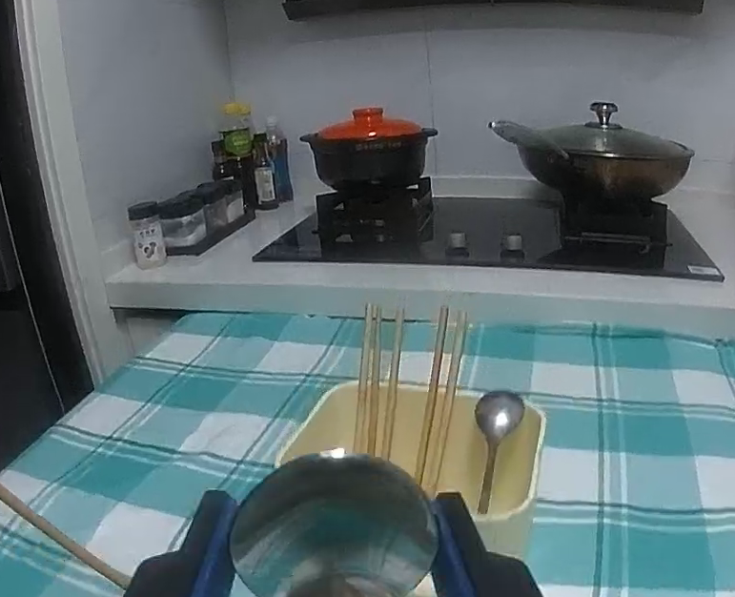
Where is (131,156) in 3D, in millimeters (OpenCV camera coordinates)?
(-427, -266, 990)

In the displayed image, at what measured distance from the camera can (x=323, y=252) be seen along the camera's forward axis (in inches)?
37.38

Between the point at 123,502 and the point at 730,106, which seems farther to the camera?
the point at 730,106

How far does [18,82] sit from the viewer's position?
75.4 cm

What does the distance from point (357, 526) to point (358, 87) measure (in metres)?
1.286

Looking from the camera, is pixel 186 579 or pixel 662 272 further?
pixel 662 272

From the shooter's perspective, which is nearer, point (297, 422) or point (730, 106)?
point (297, 422)

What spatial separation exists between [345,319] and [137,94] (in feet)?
1.963

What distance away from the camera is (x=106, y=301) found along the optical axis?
3.081ft

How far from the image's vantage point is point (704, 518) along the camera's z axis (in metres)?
0.415

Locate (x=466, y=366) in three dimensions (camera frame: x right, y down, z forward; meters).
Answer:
(0.118, 0.080, 0.688)

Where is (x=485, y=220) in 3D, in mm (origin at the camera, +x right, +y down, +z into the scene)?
(217, -144, 1059)

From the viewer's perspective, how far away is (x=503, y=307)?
761mm

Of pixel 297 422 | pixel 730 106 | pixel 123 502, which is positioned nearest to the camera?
pixel 123 502

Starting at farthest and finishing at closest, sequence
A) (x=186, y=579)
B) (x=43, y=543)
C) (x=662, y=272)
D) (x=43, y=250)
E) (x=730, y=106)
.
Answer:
(x=730, y=106), (x=43, y=250), (x=662, y=272), (x=43, y=543), (x=186, y=579)

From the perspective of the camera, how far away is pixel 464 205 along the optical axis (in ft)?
3.837

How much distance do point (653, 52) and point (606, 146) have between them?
1.443ft

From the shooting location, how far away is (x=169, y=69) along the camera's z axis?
1081 millimetres

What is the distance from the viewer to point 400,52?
122.0 centimetres

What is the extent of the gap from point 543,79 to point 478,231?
0.428 metres

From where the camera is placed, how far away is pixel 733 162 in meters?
1.089

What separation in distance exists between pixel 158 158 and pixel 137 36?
0.249 metres

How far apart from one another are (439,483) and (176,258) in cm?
73.5
